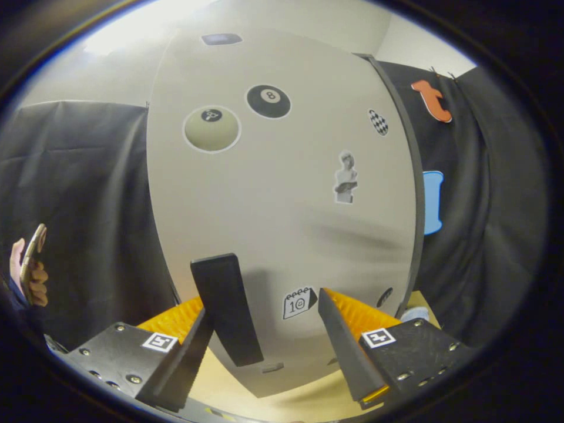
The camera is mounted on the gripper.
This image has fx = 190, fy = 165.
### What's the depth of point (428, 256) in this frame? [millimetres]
669 millimetres.

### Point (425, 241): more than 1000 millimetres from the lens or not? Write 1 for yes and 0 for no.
0

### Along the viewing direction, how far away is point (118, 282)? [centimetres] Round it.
The camera is 38 centimetres from point (118, 282).

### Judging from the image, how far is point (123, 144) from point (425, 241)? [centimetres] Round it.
Around 130 centimetres.

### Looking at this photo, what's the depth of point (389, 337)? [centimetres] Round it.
6 centimetres.

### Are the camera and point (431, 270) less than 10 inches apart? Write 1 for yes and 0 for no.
0

